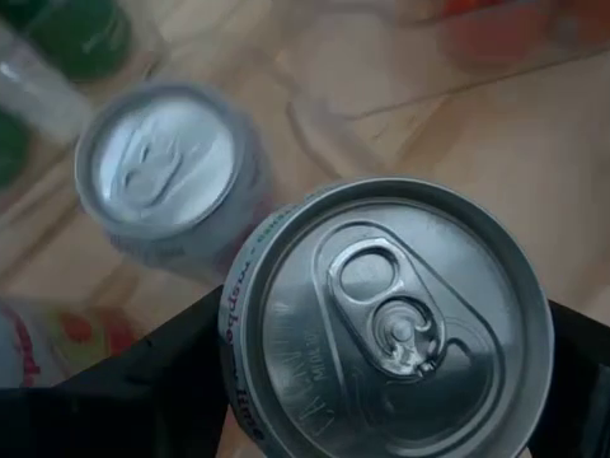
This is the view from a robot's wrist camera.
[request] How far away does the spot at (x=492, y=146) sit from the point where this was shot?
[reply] 0.267 m
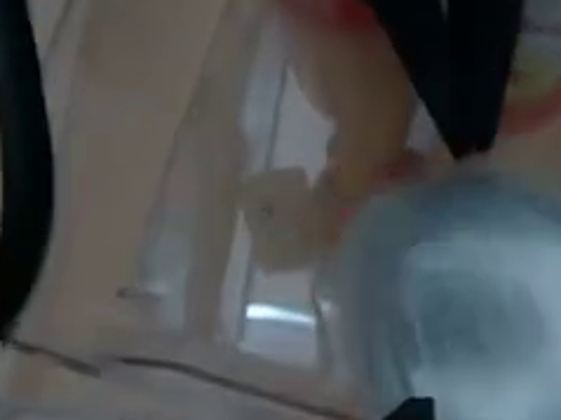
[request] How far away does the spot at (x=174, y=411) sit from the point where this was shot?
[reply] 0.290 m
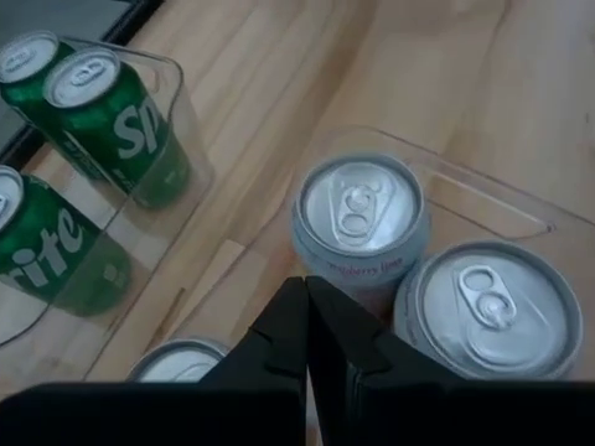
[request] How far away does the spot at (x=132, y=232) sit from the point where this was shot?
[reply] 0.341 m
